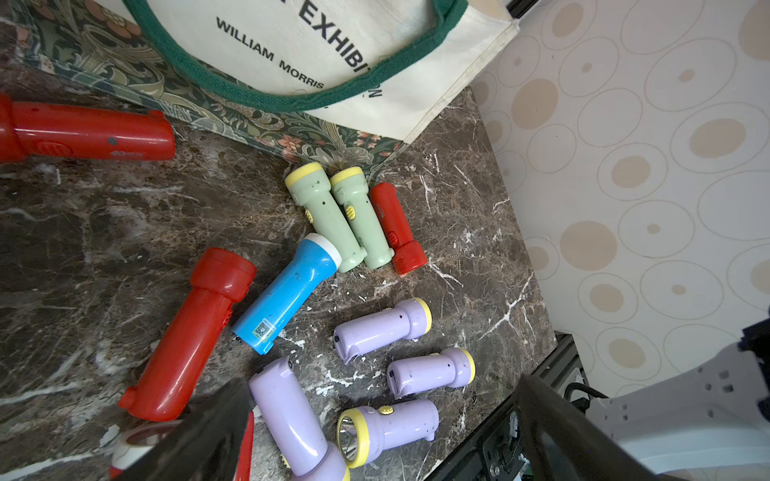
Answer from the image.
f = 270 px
Along where the gripper points, the separation between its tips and the red flashlight at (191,333) is 9.2 cm.
With respect to the fingers, the red flashlight at (191,333) is located on the left.
